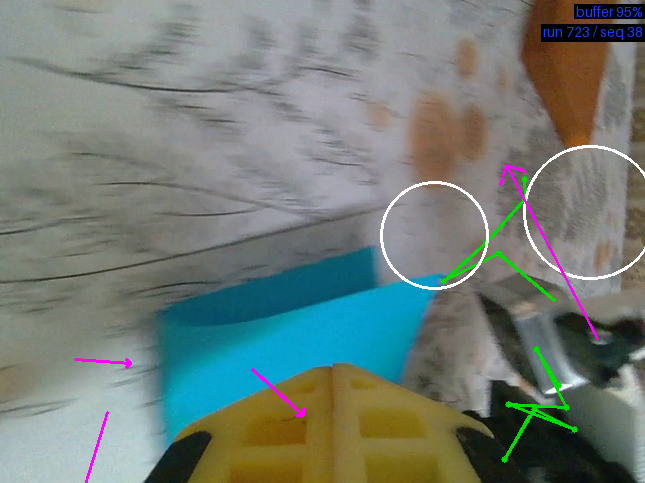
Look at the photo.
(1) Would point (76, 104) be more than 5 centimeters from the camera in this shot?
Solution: yep
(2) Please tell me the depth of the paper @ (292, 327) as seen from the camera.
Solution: ~13.6 centimeters
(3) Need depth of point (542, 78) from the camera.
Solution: ~26.4 centimeters
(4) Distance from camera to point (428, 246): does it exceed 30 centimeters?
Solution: nope
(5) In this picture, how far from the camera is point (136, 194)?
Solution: ~9.9 centimeters
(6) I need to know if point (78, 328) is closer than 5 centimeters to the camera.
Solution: nope
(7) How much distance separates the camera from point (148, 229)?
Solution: ~10.2 centimeters
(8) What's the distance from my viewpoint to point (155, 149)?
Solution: ~10.2 centimeters
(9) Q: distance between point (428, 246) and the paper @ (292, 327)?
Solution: ~9.0 centimeters
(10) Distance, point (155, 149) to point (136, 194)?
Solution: ~1.2 centimeters
